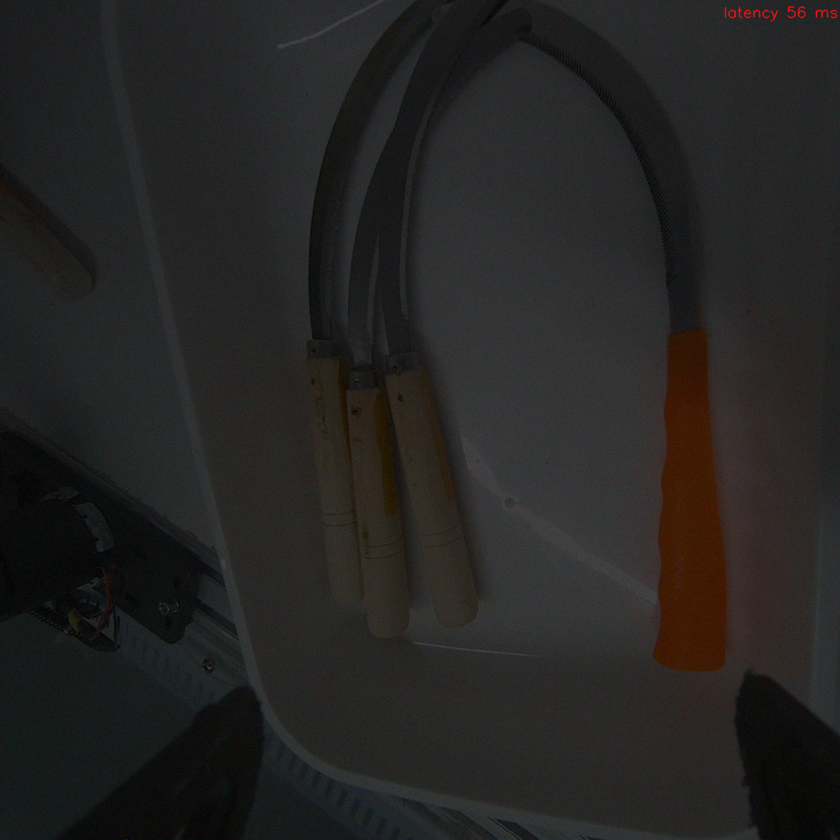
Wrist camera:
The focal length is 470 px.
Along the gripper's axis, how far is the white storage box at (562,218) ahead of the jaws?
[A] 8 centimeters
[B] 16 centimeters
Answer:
[B]
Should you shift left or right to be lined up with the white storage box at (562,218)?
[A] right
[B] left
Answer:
[A]
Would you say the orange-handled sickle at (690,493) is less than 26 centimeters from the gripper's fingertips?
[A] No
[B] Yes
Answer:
[B]
